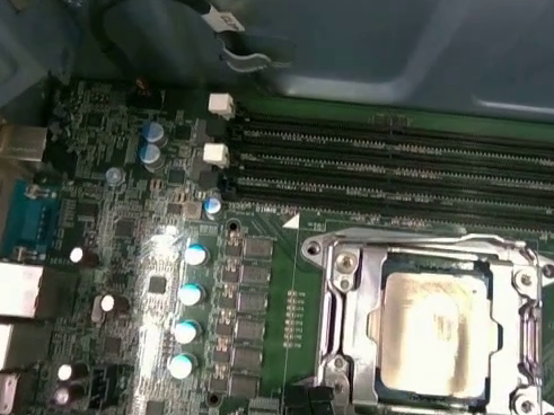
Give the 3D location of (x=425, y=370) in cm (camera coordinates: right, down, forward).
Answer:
(5.4, 5.9, 15.9)

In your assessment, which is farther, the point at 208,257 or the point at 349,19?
the point at 208,257

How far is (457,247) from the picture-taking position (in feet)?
0.573

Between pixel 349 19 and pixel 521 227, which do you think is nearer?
pixel 349 19

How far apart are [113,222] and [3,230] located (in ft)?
0.125

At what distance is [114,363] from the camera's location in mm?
165

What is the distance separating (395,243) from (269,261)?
0.163 feet

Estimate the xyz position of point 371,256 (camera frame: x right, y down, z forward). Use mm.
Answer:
(36, 19, 169)

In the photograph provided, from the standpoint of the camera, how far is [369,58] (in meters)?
0.167

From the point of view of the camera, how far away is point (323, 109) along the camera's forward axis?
0.618 feet

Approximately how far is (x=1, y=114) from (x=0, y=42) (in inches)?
1.69

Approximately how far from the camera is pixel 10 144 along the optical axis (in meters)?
0.157

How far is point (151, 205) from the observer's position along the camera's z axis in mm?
179

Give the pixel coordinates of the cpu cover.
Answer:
[354,298]

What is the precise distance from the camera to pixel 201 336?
16.7cm

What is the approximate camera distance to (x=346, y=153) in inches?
7.19

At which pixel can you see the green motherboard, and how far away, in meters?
[124,241], 0.175 meters

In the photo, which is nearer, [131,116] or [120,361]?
[120,361]

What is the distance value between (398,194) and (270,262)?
5.8cm

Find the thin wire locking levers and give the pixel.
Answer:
(428,237)
